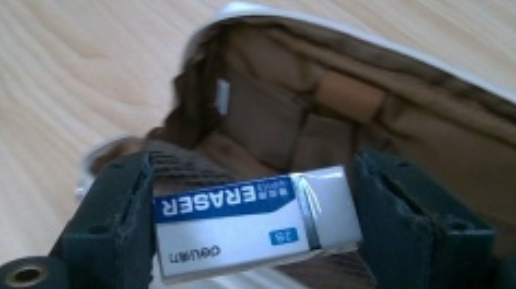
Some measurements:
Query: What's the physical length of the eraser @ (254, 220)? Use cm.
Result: 3.8 cm.
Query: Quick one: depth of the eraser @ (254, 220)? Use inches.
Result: 3.4 in.
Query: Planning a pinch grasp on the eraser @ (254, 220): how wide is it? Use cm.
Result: 1.6 cm.
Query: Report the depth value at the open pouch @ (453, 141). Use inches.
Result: 7.3 in.
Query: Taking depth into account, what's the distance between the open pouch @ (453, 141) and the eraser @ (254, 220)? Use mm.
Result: 131 mm.
